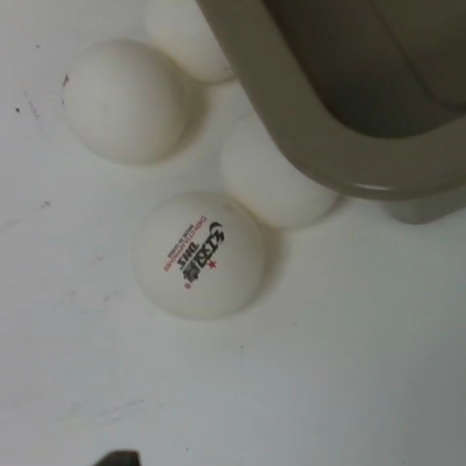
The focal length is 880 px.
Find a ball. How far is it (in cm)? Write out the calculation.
Pixel: (198, 252)
Opposite edges: (133, 256), (264, 256)
Size in pixels = 264 - 133 = 131 px
True size ≈ 3.9 cm
Distance from the camera = focal length · true size / size in pixels = 880 · 3.9 / 131 = 26.2 cm
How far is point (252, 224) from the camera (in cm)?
27.2
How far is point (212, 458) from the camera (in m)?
0.270
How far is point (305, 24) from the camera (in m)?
0.334
